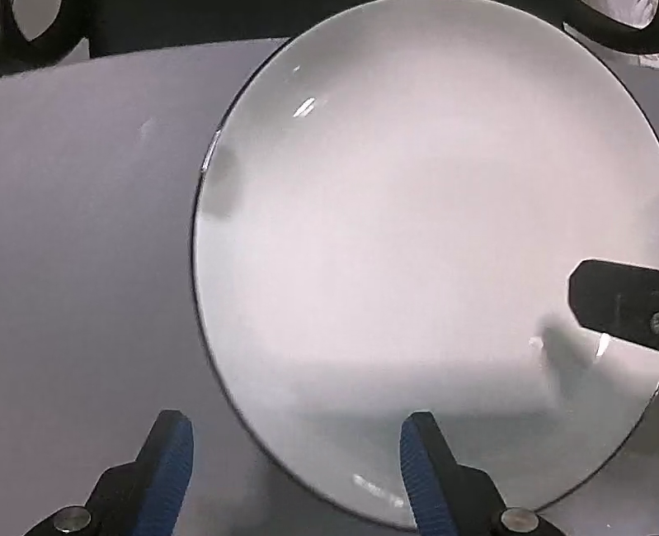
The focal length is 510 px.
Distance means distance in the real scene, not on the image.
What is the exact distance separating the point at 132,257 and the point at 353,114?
0.305 ft

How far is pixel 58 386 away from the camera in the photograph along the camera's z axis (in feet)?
0.55

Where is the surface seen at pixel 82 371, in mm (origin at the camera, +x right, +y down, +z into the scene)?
(-92, 38, 169)

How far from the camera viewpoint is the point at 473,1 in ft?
0.46

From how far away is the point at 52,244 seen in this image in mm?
169

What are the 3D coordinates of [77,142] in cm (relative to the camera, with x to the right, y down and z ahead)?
(-9.5, -4.9, 17.1)

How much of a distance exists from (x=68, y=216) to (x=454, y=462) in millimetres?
156

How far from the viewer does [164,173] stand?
6.95 inches

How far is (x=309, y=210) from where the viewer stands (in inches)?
6.09

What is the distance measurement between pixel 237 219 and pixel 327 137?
3.8 centimetres

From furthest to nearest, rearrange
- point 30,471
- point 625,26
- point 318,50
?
point 625,26
point 30,471
point 318,50

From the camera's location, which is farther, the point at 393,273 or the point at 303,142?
the point at 393,273

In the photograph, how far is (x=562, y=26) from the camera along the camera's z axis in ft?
1.46

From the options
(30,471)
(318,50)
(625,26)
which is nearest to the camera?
(318,50)

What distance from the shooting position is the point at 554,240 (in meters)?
0.17

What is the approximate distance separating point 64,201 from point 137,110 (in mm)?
44

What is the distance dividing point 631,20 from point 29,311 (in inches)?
30.35

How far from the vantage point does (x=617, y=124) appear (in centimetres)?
15.4

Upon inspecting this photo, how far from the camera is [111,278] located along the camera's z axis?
0.565 feet

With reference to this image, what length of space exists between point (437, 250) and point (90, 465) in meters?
0.15

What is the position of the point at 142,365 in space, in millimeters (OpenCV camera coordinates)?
(-68, 35, 173)
